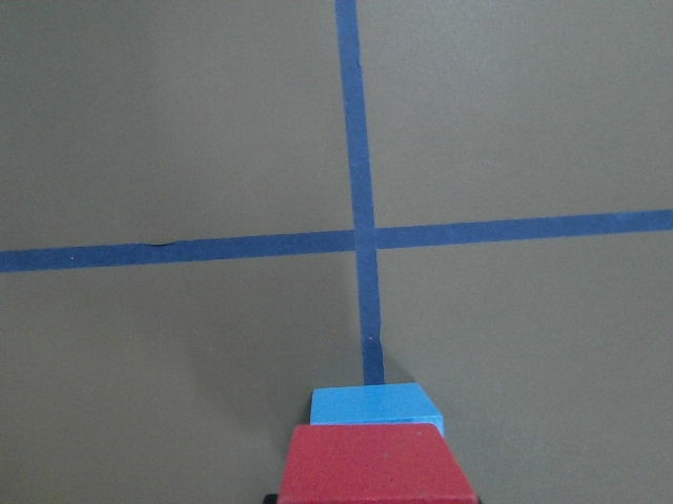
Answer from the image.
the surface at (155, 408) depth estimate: 23 cm
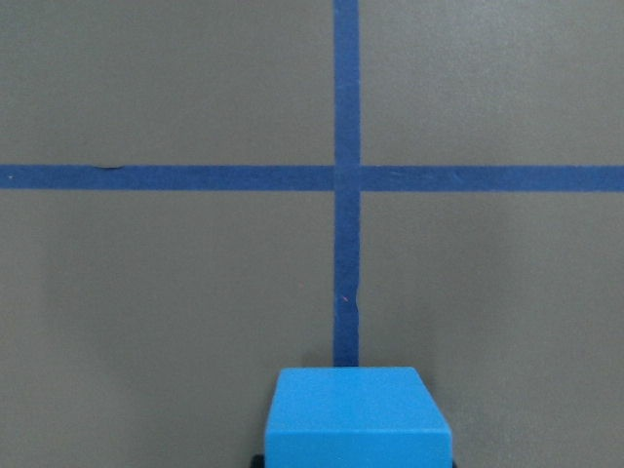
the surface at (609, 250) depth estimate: 17 cm
